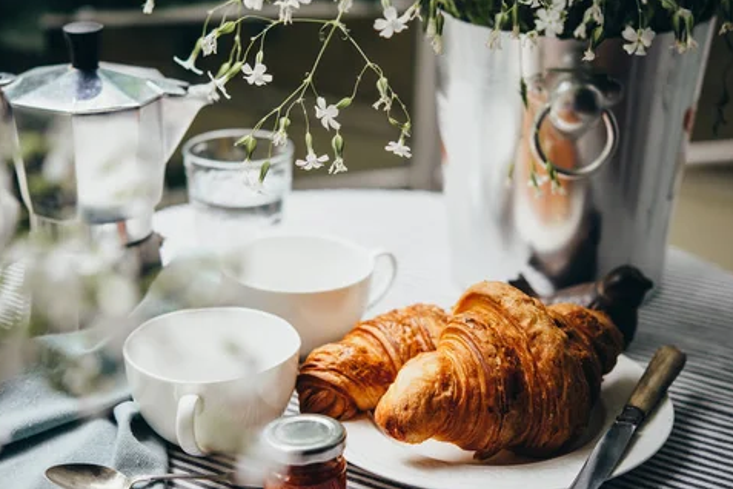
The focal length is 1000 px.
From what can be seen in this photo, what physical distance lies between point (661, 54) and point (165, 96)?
494 millimetres

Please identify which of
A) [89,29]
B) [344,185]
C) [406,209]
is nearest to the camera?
[89,29]

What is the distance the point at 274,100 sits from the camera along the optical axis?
3882 millimetres

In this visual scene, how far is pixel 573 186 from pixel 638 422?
0.99 ft

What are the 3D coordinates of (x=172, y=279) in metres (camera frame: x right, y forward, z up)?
(-0.07, 0.38, -0.01)

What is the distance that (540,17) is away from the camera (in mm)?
847

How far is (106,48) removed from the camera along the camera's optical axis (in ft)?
11.6

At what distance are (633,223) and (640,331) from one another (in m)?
0.11

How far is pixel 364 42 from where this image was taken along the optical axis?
4.31 m

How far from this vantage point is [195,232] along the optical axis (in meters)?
1.19

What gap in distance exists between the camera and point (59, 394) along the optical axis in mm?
862

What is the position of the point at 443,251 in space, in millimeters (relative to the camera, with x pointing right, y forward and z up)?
(96, 1245, -9)

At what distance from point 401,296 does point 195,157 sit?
28 centimetres

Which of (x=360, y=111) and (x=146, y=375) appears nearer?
(x=146, y=375)

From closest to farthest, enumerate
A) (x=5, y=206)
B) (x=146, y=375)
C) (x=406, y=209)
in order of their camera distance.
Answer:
1. (x=5, y=206)
2. (x=146, y=375)
3. (x=406, y=209)

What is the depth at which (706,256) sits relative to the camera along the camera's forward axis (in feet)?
9.69

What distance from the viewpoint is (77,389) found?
362 millimetres

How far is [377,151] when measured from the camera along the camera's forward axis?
3.51m

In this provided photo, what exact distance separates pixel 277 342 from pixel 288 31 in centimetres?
331

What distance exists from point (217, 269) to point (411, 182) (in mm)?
2421

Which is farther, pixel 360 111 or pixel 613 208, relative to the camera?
pixel 360 111

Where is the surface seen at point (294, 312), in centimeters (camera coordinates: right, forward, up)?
(-7, 93, -6)

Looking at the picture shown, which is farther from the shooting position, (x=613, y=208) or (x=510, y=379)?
(x=613, y=208)
